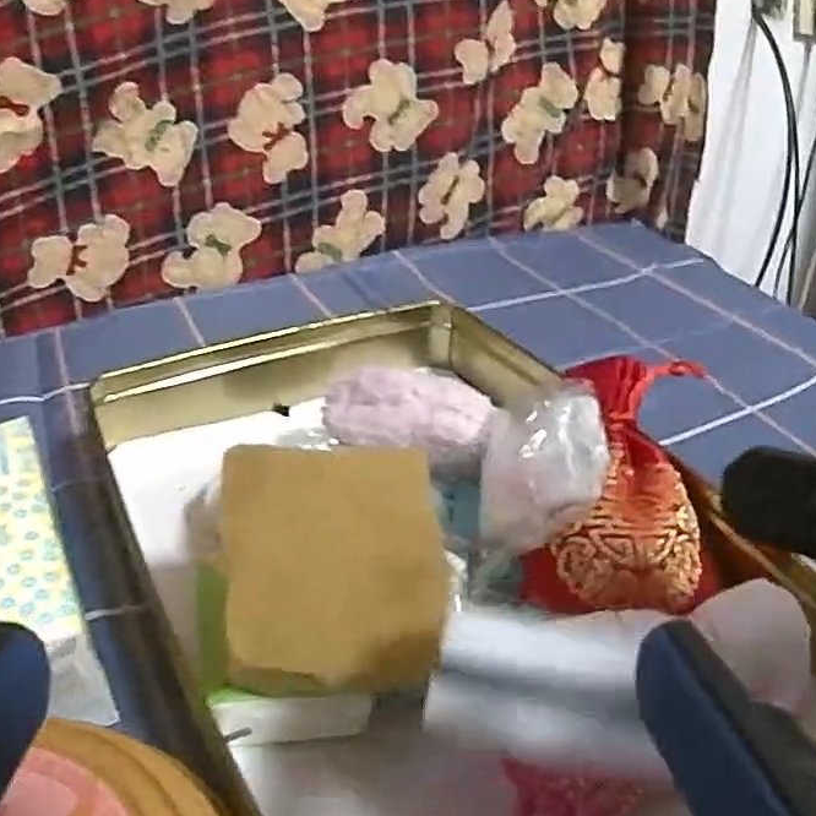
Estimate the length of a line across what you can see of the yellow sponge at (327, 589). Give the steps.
Actual span ≈ 6.5 cm
Edge pixels: (327, 450), (327, 692)
Span in pixels = 692 - 450 = 242 px
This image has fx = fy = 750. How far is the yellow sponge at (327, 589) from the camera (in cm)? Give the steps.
Distance from the camera = focal length * actual span / span in pixels = 750 * 6.5 / 242 = 20.1 cm
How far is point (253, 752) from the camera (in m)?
0.219
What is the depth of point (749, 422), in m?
0.389
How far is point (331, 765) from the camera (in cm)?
21.5
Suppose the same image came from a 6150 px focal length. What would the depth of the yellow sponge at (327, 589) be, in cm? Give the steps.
Distance from the camera = focal length * actual span / span in pixels = 6150 * 6.5 / 242 = 165.2 cm
